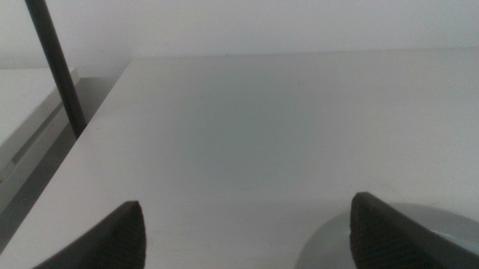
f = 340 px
Distance of the spot near (419, 239) from the lens? Answer in millimetres. Roughly is fine. Format: JSON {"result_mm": 83}
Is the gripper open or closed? Open
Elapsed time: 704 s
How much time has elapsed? 704 s
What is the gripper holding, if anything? Nothing
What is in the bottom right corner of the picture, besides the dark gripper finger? It is a pale grey object with a rounded rim, only partly in view.
From the wrist camera, does the dark upright rod near (60, 75) show up left or right of the gripper? Format: JSON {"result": "left"}
Forward gap along the gripper's pointing direction between gripper tips and the dark upright rod near (60, 75)? Answer in millimetres. Roughly is fine. Format: JSON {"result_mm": 312}
